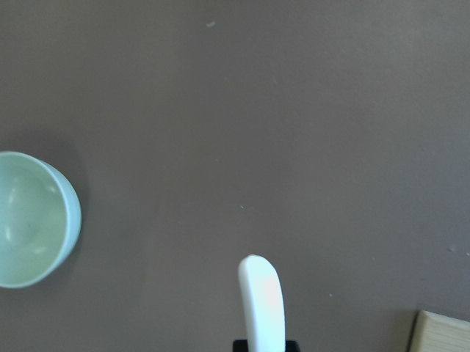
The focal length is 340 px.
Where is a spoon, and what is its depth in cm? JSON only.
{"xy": [261, 300], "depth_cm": 13.3}
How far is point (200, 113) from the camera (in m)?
0.364
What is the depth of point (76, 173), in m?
0.384
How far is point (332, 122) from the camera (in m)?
0.344
